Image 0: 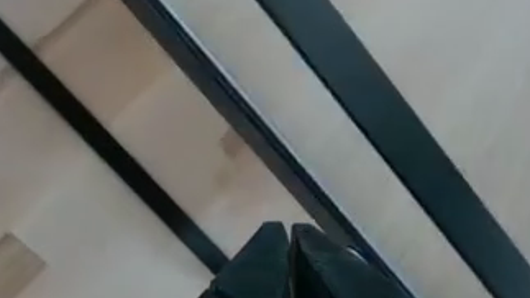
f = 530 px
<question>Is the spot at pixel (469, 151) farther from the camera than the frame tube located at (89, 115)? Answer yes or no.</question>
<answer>Yes</answer>
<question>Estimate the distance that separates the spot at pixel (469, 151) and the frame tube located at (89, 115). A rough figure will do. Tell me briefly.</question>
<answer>Close to 24 cm.</answer>
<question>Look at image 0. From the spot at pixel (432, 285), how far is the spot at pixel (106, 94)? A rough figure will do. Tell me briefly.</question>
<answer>approx 22 cm</answer>
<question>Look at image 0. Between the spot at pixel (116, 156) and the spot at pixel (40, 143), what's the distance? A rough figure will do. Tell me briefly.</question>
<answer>Looks like 4 cm.</answer>
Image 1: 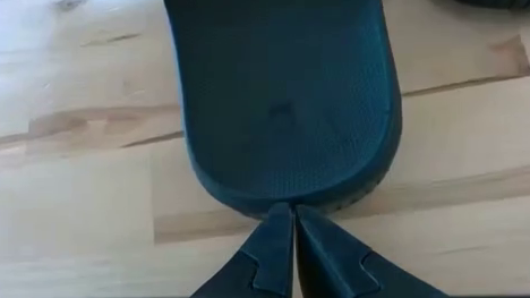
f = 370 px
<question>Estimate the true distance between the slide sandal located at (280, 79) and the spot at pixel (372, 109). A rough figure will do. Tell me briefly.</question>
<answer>I'd say 4 cm.</answer>
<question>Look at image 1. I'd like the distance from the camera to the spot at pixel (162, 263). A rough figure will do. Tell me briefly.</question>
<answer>Estimated at 15 cm.</answer>
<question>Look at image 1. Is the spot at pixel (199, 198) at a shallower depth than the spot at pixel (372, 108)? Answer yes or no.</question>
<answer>No</answer>
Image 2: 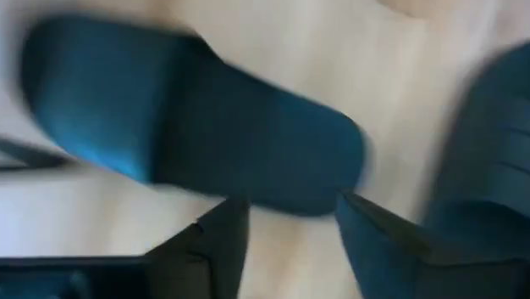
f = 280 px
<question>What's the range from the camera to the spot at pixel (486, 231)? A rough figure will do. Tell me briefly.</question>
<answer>Maybe 18 cm.</answer>
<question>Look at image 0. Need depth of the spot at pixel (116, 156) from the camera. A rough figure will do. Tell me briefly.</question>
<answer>I'd say 26 cm.</answer>
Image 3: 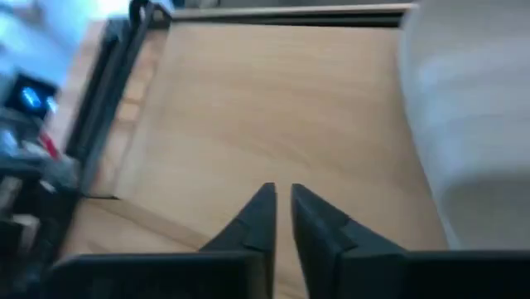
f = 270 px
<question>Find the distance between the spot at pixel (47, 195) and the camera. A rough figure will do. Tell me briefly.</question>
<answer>Roughly 46 cm from the viewpoint.</answer>
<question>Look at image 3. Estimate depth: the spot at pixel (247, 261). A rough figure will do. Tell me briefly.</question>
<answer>It's 4 cm away.</answer>
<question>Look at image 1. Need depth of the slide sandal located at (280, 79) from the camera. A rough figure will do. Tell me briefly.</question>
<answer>That's 14 cm.</answer>
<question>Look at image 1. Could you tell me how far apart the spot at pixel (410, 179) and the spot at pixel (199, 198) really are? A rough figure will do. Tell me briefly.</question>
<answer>The distance is about 8 cm.</answer>
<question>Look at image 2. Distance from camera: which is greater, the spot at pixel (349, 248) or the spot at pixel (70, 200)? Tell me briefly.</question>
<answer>The spot at pixel (70, 200) is further away.</answer>
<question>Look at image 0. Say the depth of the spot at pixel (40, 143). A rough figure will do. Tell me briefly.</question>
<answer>Approximately 24 cm.</answer>
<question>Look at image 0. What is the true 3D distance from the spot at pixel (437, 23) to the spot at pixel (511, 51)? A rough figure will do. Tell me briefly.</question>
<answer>Roughly 7 cm in a straight line.</answer>
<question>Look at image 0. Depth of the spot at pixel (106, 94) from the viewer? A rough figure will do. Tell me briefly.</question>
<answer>About 26 cm from the camera.</answer>
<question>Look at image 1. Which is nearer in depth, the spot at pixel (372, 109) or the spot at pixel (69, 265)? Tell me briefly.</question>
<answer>The spot at pixel (372, 109) is in front.</answer>
